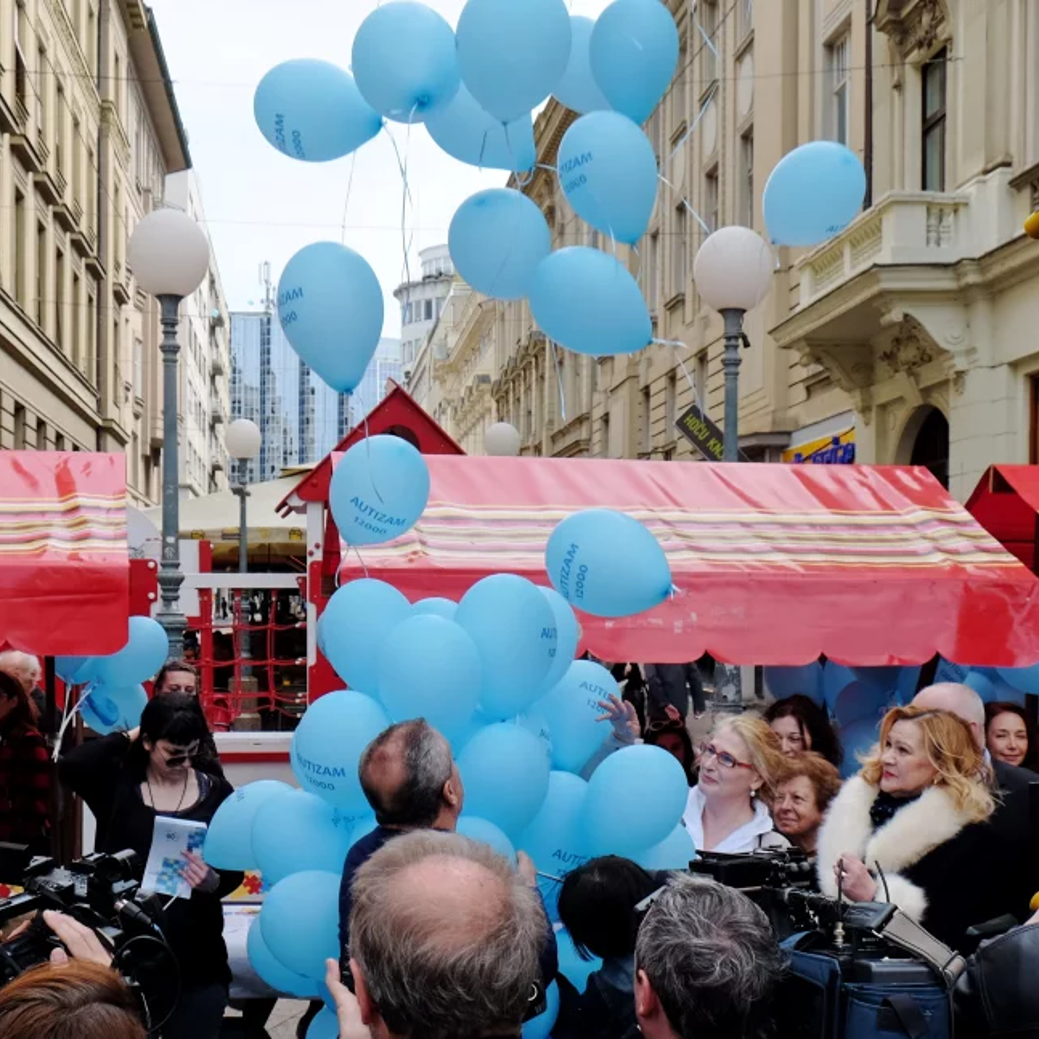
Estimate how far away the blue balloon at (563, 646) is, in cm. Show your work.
Edge pixels: (546, 586), (549, 691)
True span: about 34.2 cm
Span in pixels = sqrt((549 - 546)^2 + (691 - 586)^2) = 105 px
Focal length: about 1340 px
Distance = focal length * true span / span in pixels = 1340 * 34.2 / 105 = 436.5 cm
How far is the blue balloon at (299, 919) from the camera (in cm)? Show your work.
Edge pixels: (314, 870), (314, 981)
True span: about 28.7 cm
Span in pixels = 981 - 870 = 111 px
Distance = focal length * true span / span in pixels = 1340 * 28.7 / 111 = 346.5 cm
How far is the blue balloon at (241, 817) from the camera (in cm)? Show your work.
Edge pixels: (265, 779), (223, 870)
True span: about 28.3 cm
Span in pixels = sqrt((265 - 223)^2 + (870 - 779)^2) = 100 px
Distance = focal length * true span / span in pixels = 1340 * 28.3 / 100 = 379.2 cm
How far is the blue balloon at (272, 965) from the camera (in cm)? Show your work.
Edge pixels: (251, 924), (320, 997)
True span: about 27.6 cm
Span in pixels = sqrt((320 - 251)^2 + (997 - 924)^2) = 100 px
Distance = focal length * true span / span in pixels = 1340 * 27.6 / 100 = 369.8 cm
